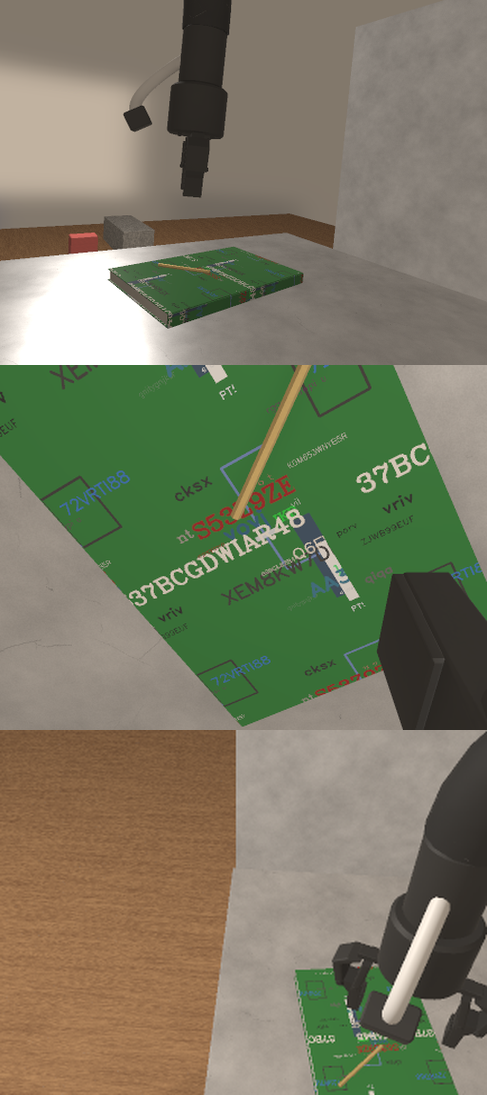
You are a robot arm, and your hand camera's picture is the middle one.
Of the point at (107, 698) and the book at (183, 433), which has the smaller depth? Reply in plain English. The book at (183, 433), by the look of it.
Depth of the point at (133, 440) from the viewer, in cm? Reply in plain English. Depth: 19.0 centimeters.
please estimate depth for the point at (38, 701)
Give it in cm. Reply in plain English. 29.1 centimeters, roughly.
In terms of depth, which comes first from the camera: the point at (40, 554) or the point at (45, 496)? Reply in plain English. The point at (45, 496) is in front.
